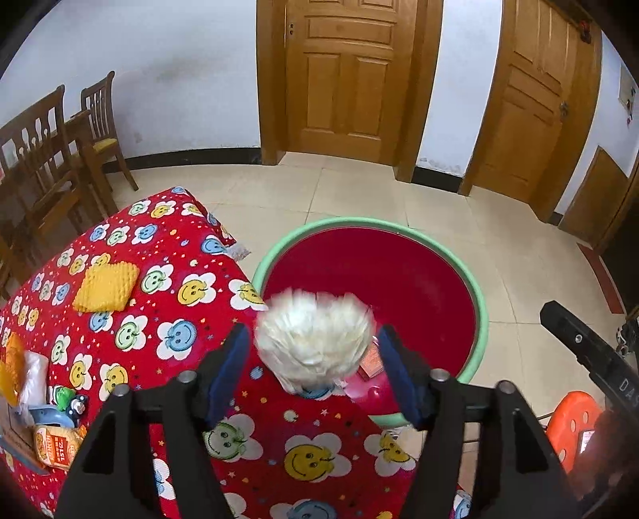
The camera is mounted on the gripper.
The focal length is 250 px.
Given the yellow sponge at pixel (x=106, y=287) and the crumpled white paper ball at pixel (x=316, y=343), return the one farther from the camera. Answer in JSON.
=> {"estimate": "yellow sponge"}
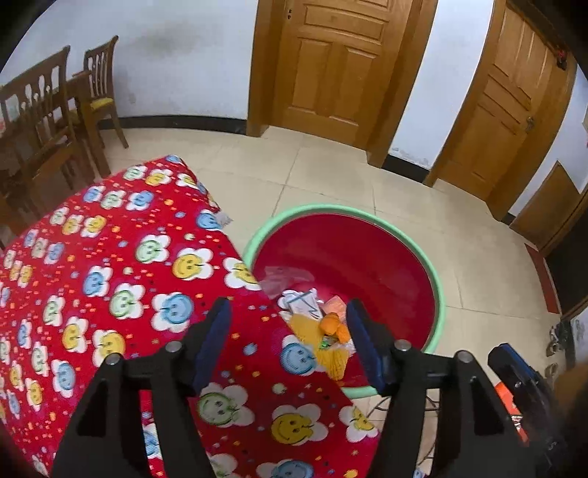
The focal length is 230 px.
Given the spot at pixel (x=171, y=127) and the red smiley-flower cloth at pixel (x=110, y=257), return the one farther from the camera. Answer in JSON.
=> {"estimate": "spot at pixel (x=171, y=127)"}
